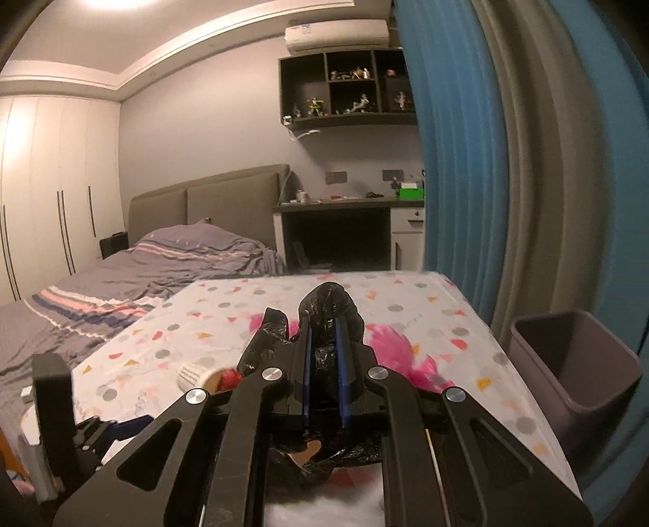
* **point (500,98) depth from viewpoint:** 1.3 ft
* **range delta point (193,72) minus point (136,327):** 4.1 ft
* **distant one of point (160,174), point (498,187):** Point (160,174)
* **d(point (498,187), point (500,98)):** 0.8 ft
* **viewer distance to point (172,172):** 6.7 ft
